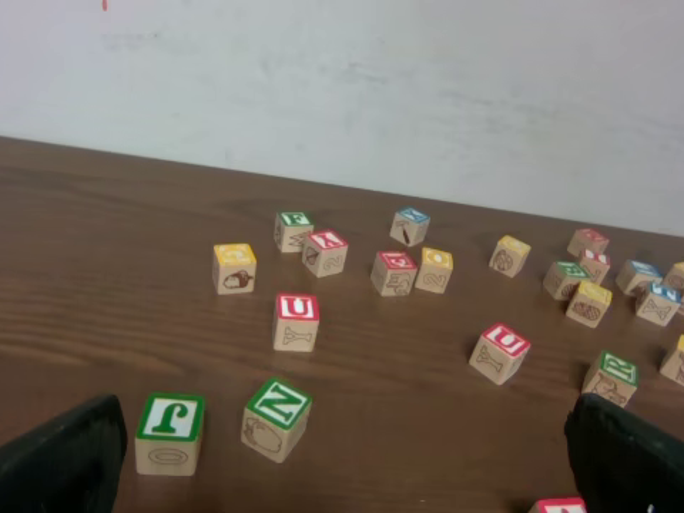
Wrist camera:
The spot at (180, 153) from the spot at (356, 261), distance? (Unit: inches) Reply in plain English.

The direct distance between the spot at (180, 153) and the spot at (356, 261) works out to 11.3 inches.

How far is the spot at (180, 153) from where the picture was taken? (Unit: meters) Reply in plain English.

Along the camera's viewing axis, the spot at (180, 153) is 0.588 meters out.

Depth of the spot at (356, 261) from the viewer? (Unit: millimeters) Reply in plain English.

The range from the camera to the spot at (356, 261) is 468 millimeters.

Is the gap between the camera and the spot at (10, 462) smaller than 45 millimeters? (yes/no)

No.

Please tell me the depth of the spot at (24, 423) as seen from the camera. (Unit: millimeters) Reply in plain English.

The estimated depth of the spot at (24, 423) from the camera is 256 millimeters.

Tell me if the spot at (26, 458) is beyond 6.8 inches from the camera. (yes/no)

No.

